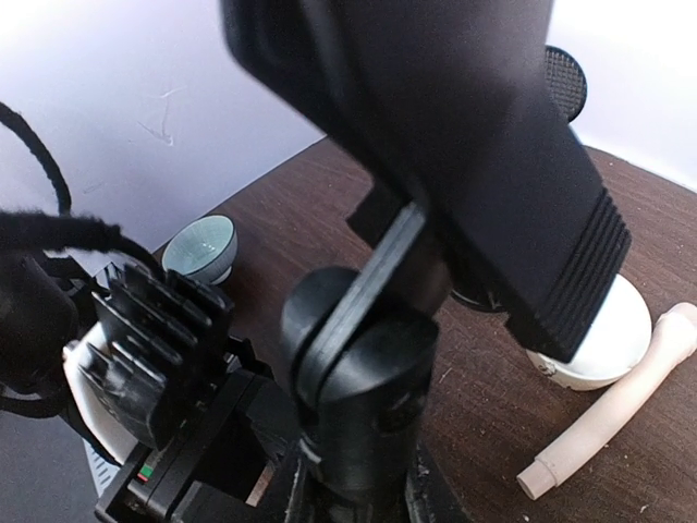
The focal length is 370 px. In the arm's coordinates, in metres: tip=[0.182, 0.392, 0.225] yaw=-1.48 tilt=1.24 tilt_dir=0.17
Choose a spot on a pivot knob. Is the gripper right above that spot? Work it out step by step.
Pivot knob: pixel (365, 353)
Going straight down, the gripper lands at: (359, 456)
Gap right in the picture ≈ 0.015 m
Gap up in the picture ≈ -0.003 m
Picture right, in the arm's axes = (cos(yaw), sin(yaw)) = (cos(-1.48), sin(-1.48)) = (0.091, -0.996)
Picture up, in the arm's axes = (-sin(yaw), cos(yaw)) = (0.996, 0.091)
Move = gap right × picture right + gap up × picture up = 0.015 × (0.091, -0.996) + (-0.003) × (0.996, 0.091) = (-0.002, -0.015) m
New position = tip + move = (0.182, 0.392) + (-0.002, -0.015) = (0.180, 0.377) m
Distance to move = √((-0.002)² + (-0.015)²) = 0.015 m
Lined up (within 0.02 m)? 0.015 < 0.02, so yes
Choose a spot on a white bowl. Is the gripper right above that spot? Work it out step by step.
White bowl: pixel (598, 347)
Going straight down, the gripper lands at: (359, 456)
Gap right in the picture ≈ 0.178 m
Gap up in the picture ≈ 0.117 m
Picture right, in the arm's axes = (cos(yaw), sin(yaw)) = (cos(-1.48), sin(-1.48)) = (0.091, -0.996)
Picture up, in the arm's axes = (-sin(yaw), cos(yaw)) = (0.996, 0.091)
Move = gap right × picture right + gap up × picture up = 0.178 × (0.091, -0.996) + 0.117 × (0.996, 0.091) = (0.133, -0.167) m
New position = tip + move = (0.182, 0.392) + (0.133, -0.167) = (0.315, 0.225) m
Distance to move = √(0.133² + (-0.167)²) = 0.213 m
Lined up (within 0.02 m)? 0.213 ≥ 0.02, so no
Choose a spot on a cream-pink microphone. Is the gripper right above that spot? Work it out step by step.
Cream-pink microphone: pixel (612, 406)
Going straight down, the gripper lands at: (359, 456)
Gap right in the picture ≈ 0.163 m
Gap up in the picture ≈ 0.053 m
Picture right, in the arm's axes = (cos(yaw), sin(yaw)) = (cos(-1.48), sin(-1.48)) = (0.091, -0.996)
Picture up, in the arm's axes = (-sin(yaw), cos(yaw)) = (0.996, 0.091)
Move = gap right × picture right + gap up × picture up = 0.163 × (0.091, -0.996) + 0.053 × (0.996, 0.091) = (0.068, -0.158) m
New position = tip + move = (0.182, 0.392) + (0.068, -0.158) = (0.250, 0.234) m
Distance to move = √(0.068² + (-0.158)²) = 0.172 m
Lined up (within 0.02 m)? 0.172 ≥ 0.02, so no
